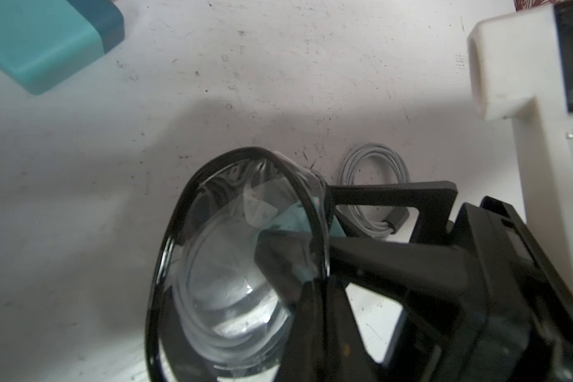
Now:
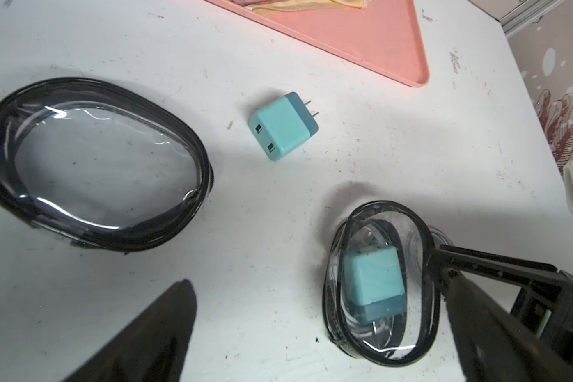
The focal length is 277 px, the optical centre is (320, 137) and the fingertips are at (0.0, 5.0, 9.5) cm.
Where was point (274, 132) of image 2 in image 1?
out of view
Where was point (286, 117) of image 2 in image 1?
out of view
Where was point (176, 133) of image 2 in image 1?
out of view
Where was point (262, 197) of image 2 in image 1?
[18, 170]
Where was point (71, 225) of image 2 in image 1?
out of view
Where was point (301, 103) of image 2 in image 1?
out of view
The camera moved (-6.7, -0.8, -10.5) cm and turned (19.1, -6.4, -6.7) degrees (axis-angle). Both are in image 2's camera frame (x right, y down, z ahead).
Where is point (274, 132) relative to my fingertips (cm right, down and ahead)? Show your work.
In image 1: out of view, so can't triangulate
Depth by eye ≈ 22.1 cm
Right of the camera = (x - centre x) * depth / focal length = (274 - 320) * 22.1 / 277 = -3.7 cm
Down from the camera = (y - centre y) * depth / focal length = (132 - 137) * 22.1 / 277 = -0.4 cm
From the fingertips = (right, down, depth) - fingertips = (-3.7, -0.4, 22.1) - (0.0, 5.0, 9.5) = (-3.7, -5.4, 12.6) cm
Between the fingers? no
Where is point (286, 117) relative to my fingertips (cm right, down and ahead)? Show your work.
In image 1: out of view, so can't triangulate
Depth by eye ≈ 23.1 cm
Right of the camera = (x - centre x) * depth / focal length = (286 - 320) * 23.1 / 277 = -2.8 cm
Down from the camera = (y - centre y) * depth / focal length = (117 - 137) * 23.1 / 277 = -1.7 cm
From the fingertips = (right, down, depth) - fingertips = (-2.8, -1.7, 23.1) - (0.0, 5.0, 9.5) = (-2.8, -6.7, 13.6) cm
Between the fingers? no
